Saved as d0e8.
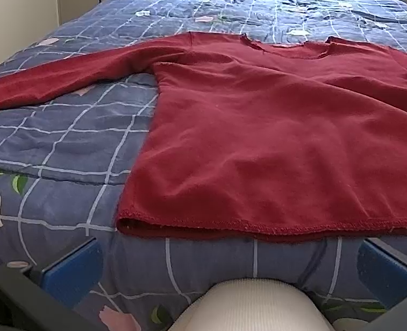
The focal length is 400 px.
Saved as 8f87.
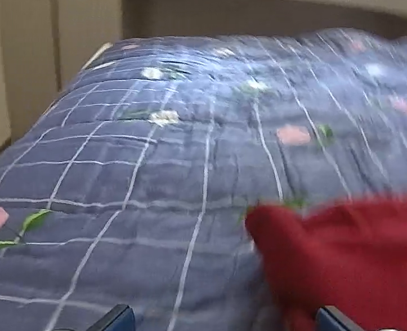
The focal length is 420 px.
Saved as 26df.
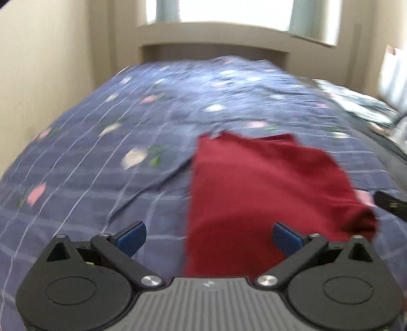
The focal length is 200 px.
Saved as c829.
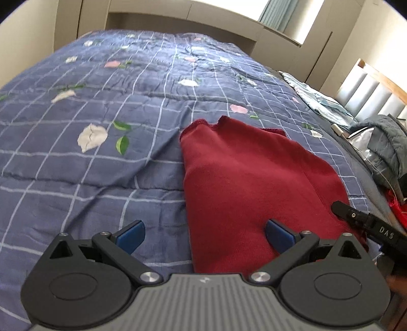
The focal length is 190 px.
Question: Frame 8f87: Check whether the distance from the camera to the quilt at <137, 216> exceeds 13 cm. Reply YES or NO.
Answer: YES

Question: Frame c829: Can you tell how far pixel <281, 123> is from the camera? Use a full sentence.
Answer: The range from the camera to pixel <281, 123> is 40.6 cm.

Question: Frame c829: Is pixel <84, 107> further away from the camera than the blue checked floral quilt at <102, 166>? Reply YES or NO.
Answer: YES

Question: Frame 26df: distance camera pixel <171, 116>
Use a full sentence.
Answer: Relative to the camera, pixel <171, 116> sits at a depth of 50.3 cm.

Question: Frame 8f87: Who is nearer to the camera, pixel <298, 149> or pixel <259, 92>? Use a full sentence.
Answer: When pixel <298, 149> and pixel <259, 92> are compared by distance to the camera, the closer is pixel <298, 149>.

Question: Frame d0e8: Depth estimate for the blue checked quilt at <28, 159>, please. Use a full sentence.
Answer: Along the camera's viewing axis, the blue checked quilt at <28, 159> is 37.0 cm out.

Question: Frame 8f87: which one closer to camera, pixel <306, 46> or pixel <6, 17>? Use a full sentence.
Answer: When pixel <306, 46> and pixel <6, 17> are compared by distance to the camera, the closer is pixel <306, 46>.

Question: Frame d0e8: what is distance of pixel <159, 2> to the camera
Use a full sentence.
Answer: Pixel <159, 2> has a depth from the camera of 104.1 cm.

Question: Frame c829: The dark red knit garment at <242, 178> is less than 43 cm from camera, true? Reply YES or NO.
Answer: YES

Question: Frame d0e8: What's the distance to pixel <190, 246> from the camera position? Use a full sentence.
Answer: Pixel <190, 246> is at a depth of 29.4 cm.

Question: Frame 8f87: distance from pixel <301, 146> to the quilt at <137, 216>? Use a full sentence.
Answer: The distance separating pixel <301, 146> and the quilt at <137, 216> is roughly 22.2 cm.

